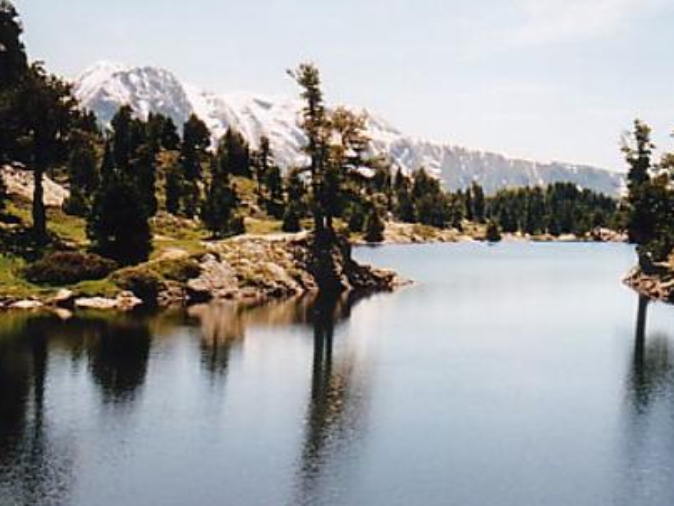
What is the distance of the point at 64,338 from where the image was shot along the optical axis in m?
69.3

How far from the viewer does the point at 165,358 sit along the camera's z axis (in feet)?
208

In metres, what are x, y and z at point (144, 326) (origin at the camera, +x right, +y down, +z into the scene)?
(-16.29, 6.24, 77.02)

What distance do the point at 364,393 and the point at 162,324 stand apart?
3026 cm

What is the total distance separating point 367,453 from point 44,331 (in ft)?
130

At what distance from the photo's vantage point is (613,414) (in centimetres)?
4816

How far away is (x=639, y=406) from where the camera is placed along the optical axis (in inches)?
1972

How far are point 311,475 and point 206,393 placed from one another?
56.4ft

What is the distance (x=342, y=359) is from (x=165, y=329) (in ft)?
61.6

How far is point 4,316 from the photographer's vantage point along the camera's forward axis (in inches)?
3092

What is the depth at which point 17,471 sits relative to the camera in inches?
1497

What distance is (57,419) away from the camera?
46.3m

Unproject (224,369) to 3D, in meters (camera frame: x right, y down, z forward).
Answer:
(-7.47, 7.80, 60.14)

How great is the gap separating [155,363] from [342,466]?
1020 inches

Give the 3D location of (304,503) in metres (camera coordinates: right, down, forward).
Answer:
(-1.22, 9.56, 34.17)

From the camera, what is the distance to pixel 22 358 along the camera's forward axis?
200 ft

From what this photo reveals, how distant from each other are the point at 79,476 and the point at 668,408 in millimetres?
31800

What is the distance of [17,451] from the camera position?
134 feet
